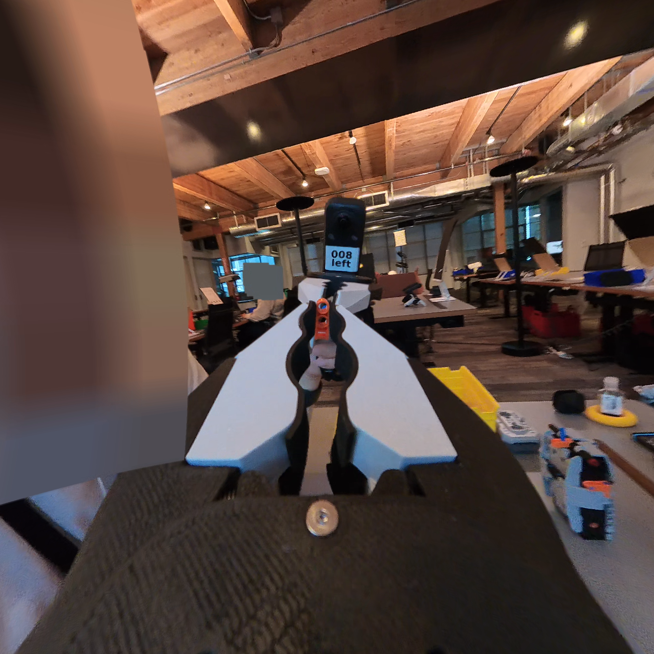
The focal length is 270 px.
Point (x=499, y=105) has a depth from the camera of 4.430 m.
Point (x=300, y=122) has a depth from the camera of 2.677 m.
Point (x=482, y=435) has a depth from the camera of 0.069 m.
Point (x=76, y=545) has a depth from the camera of 0.240 m.
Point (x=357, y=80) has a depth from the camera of 2.471 m.
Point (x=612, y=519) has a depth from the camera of 0.349 m.
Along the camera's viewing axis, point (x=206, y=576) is 0.043 m out.
